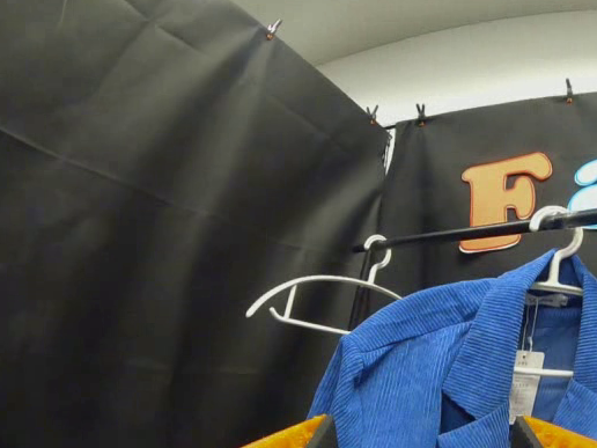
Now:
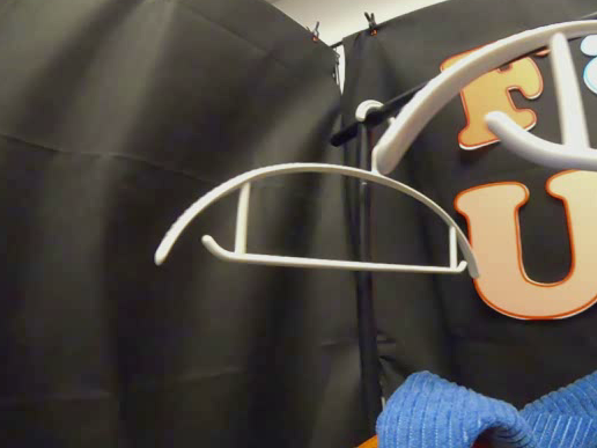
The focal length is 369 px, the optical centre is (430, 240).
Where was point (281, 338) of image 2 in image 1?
[295, 358]
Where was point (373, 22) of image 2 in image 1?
[422, 114]
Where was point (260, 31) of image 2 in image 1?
[326, 115]
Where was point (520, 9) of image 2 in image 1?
[541, 124]
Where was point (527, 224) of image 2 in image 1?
hidden
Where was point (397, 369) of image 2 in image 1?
hidden
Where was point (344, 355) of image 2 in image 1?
hidden
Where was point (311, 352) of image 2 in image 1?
[313, 372]
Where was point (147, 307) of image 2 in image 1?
[210, 319]
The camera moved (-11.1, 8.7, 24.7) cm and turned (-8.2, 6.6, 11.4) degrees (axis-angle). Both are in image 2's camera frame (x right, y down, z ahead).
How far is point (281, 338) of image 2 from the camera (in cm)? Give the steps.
Match in image 1: (295, 358)
Lens distortion: too large to triangulate
Depth ≈ 62.2 cm
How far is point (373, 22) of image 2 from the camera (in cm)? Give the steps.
Match in image 1: (422, 114)
Lens distortion: too large to triangulate
Depth ≈ 94.3 cm
